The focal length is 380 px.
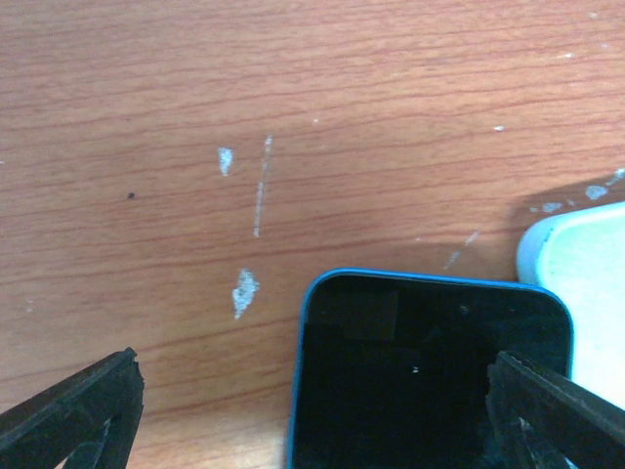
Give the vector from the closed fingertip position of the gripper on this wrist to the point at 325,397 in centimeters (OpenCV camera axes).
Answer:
(0.3, 0.8, 0.6)

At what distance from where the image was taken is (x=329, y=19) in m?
0.115

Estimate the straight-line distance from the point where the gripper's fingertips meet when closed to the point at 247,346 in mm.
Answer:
23

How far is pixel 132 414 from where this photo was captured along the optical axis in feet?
0.298

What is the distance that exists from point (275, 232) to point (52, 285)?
0.208 ft

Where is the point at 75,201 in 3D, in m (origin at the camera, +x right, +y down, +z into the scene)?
(-0.065, -0.009, 0.106)

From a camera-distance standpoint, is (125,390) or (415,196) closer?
(125,390)

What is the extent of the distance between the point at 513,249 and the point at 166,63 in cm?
11.7

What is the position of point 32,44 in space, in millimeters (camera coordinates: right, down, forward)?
(-78, -54, 107)

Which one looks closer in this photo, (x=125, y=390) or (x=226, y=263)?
(x=125, y=390)

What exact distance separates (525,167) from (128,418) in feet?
0.429

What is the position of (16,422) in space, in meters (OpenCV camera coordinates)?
(-0.047, 0.030, 0.060)

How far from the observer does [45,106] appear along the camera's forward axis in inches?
4.18

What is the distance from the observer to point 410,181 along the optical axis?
0.376 feet

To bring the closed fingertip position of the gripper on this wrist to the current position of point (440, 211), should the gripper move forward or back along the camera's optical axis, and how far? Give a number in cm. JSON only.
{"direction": "forward", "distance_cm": 2.0}

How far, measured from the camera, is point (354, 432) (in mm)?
101

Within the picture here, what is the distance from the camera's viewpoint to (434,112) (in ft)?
0.381

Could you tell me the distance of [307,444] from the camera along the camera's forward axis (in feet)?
0.328

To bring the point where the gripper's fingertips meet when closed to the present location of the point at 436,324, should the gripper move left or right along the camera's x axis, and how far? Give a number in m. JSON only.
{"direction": "right", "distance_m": 0.032}

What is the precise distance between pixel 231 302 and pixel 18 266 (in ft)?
0.194

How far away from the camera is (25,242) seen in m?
0.104

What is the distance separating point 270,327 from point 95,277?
0.051 metres

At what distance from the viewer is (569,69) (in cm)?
12.1

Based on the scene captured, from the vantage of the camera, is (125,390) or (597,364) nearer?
(125,390)

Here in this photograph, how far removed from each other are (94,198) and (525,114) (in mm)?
132
